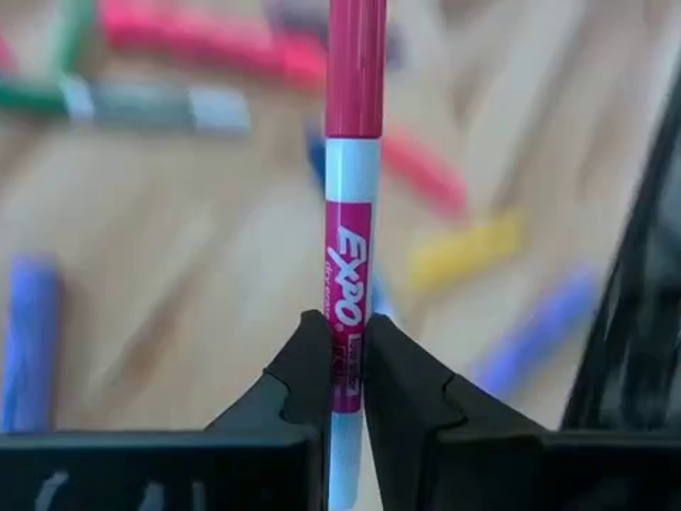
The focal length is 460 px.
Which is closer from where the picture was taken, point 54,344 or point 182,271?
point 54,344

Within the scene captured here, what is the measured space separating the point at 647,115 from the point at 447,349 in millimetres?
261

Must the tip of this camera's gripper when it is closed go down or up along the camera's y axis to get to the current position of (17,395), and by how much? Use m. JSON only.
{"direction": "down", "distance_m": 0.038}

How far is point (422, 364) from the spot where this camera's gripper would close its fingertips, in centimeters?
3.2

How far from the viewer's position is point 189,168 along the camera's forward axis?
9.26 inches

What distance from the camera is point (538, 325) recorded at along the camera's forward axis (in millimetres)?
275

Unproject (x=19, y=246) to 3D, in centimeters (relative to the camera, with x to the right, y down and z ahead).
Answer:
(-14.7, -0.4, 19.9)

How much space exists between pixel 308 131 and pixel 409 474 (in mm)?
224

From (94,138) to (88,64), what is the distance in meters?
0.041

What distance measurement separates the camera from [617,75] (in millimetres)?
368

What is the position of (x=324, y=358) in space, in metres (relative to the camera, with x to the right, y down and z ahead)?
(-0.003, 0.018, 0.080)

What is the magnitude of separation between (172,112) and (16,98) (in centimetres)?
7.2

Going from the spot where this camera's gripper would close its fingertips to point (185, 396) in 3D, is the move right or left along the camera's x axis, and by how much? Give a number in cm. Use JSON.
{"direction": "left", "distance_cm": 7.6}

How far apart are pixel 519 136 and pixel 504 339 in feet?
0.454

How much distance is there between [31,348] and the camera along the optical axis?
182 mm

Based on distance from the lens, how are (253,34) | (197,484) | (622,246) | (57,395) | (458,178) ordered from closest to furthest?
(197,484), (57,395), (253,34), (458,178), (622,246)

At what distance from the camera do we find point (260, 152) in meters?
0.251

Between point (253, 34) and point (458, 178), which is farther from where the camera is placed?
point (458, 178)

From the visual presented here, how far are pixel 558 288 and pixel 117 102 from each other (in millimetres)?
280

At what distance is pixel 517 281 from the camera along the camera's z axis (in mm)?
291

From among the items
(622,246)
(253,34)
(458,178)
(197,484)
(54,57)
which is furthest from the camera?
(622,246)

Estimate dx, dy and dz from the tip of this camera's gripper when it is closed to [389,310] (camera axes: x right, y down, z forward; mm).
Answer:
(24, 10, 146)

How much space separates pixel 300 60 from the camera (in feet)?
0.838

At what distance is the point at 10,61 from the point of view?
0.215 m

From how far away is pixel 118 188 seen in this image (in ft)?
0.724

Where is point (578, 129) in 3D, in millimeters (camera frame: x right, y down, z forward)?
(169, -90, 339)

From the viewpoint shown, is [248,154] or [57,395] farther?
[248,154]
